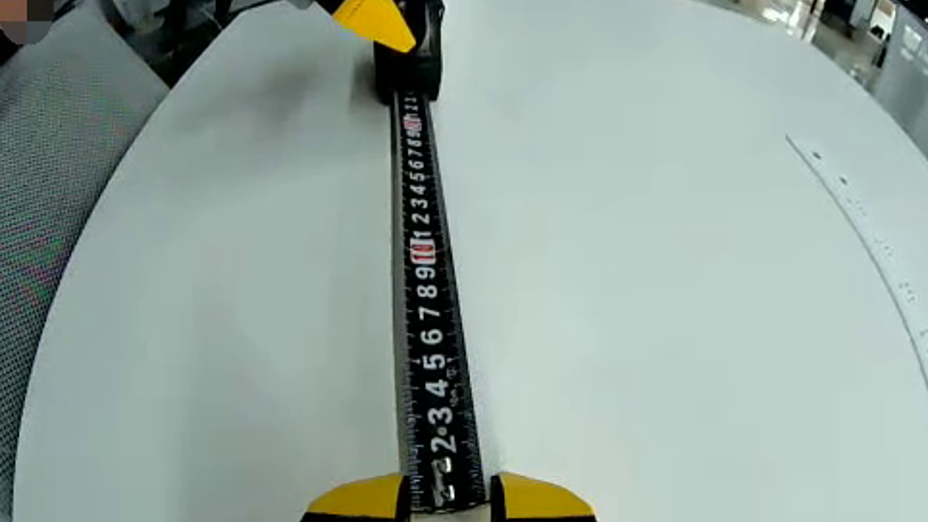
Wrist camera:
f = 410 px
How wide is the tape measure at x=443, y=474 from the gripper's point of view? Around 2.4 cm
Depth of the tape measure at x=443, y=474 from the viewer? Around 11.5 cm
